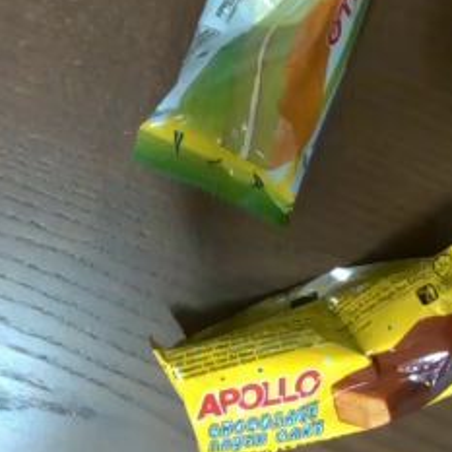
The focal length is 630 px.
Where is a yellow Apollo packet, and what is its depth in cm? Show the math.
Position in the image: (388, 334)
Endpoints: (314, 280), (374, 428)
Size in pixels = √((374 − 314)² + (428 − 280)²) = 160 px
Actual size ≈ 5.1 cm
Depth = focal length × actual size ÷ size in pixels = 630 × 5.1 ÷ 160 = 20.1 cm
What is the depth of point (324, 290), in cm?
21.1
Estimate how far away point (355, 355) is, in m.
0.19
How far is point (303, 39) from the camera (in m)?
0.17
